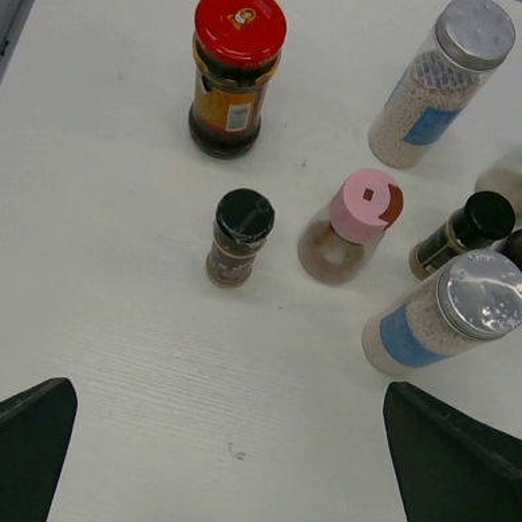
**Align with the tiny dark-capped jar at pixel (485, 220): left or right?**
right

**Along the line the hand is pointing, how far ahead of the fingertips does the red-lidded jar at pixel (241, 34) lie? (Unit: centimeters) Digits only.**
30.0

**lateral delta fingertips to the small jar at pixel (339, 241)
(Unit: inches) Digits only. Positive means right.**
+2.9

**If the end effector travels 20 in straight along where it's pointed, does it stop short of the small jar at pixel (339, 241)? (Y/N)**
N

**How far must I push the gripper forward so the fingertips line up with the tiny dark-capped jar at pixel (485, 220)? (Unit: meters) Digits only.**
0.226

